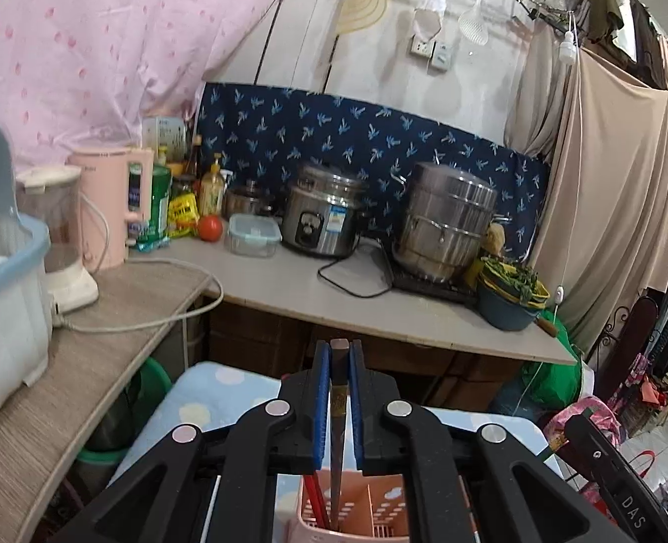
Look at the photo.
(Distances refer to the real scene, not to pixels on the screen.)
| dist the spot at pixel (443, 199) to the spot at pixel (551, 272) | 24.5 inches |
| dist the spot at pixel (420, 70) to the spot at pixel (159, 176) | 41.9 inches |
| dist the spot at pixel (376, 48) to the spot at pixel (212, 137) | 30.1 inches |
